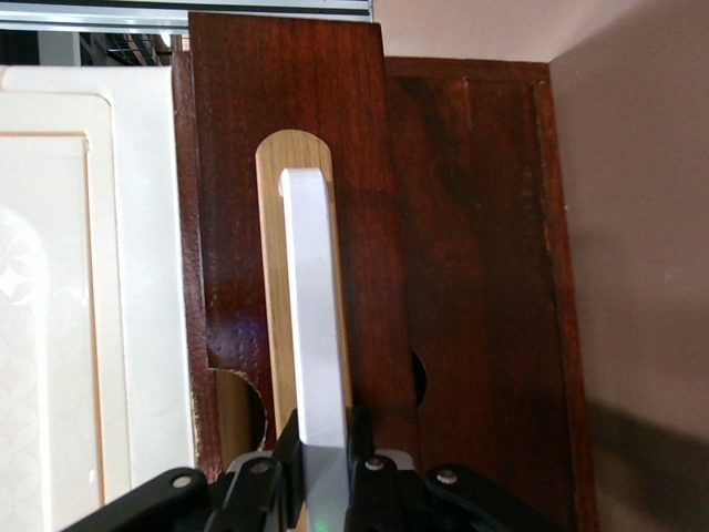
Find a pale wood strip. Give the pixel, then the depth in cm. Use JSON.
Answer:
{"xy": [274, 278], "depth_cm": 16.8}

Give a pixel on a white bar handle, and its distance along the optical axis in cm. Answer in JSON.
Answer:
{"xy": [316, 311], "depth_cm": 14.5}

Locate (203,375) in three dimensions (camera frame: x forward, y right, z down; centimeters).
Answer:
(20.4, -7.3, 4.9)

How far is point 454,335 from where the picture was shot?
22.3 centimetres

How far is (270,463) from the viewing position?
115mm

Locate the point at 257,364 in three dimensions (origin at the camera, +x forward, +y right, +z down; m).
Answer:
(0.172, -0.040, 0.037)

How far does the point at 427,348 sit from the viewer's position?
0.220 metres

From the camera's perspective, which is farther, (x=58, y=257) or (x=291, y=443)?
(x=58, y=257)

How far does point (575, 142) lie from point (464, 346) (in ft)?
0.397

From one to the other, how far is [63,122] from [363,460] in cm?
20.3

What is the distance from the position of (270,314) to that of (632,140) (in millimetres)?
174

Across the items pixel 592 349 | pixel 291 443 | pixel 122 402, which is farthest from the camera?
pixel 592 349

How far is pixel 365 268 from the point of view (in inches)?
7.16

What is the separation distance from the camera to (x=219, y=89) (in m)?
0.179

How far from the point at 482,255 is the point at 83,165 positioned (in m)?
0.201

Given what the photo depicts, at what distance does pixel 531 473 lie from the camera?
22.7 centimetres

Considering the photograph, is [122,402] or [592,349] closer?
[122,402]

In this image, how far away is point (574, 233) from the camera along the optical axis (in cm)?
22.9

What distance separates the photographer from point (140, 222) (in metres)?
0.204
